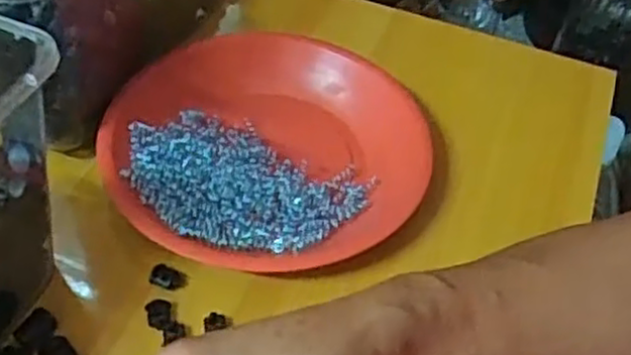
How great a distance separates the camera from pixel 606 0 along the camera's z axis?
1.046m

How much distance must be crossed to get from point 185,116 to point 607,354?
279mm

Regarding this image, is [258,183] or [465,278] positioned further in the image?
[258,183]

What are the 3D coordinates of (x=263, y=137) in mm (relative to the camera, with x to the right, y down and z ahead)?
(-34, -26, 485)

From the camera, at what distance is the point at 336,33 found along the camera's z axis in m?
0.592

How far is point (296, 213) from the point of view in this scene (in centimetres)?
43.0

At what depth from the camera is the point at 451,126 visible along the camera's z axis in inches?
22.96

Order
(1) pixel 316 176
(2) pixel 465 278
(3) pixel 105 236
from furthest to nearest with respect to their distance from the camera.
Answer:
1. (1) pixel 316 176
2. (3) pixel 105 236
3. (2) pixel 465 278

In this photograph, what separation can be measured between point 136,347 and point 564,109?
37.2cm

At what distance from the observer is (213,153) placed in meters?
0.453

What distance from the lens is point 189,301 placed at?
40.2 cm

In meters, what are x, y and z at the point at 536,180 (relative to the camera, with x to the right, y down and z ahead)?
(0.173, 0.002, 0.586)

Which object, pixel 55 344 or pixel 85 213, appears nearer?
pixel 55 344

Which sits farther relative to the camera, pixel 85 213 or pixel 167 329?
pixel 85 213

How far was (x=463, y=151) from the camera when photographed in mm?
586

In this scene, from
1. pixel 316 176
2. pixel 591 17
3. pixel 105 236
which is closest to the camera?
pixel 105 236

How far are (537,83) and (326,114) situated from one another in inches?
7.14

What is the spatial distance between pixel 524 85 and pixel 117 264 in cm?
33.8

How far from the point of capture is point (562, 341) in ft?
1.088

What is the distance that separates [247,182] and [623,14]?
82.3 cm

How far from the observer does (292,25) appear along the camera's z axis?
23.36 inches

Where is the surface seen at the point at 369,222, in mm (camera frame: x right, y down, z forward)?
(30, 26, 425)

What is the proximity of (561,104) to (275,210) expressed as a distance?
268 millimetres
